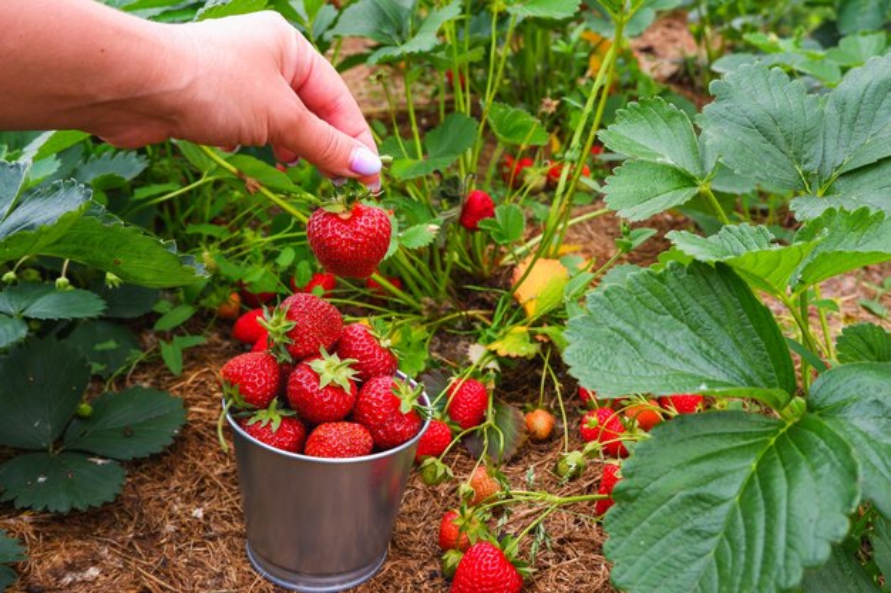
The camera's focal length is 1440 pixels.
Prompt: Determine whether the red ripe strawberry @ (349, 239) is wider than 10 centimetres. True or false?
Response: False

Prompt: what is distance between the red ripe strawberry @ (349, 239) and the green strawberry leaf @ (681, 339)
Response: 16.8 centimetres

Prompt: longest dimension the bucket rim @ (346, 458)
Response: 8.7 centimetres

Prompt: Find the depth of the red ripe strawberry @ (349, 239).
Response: 66.4 centimetres

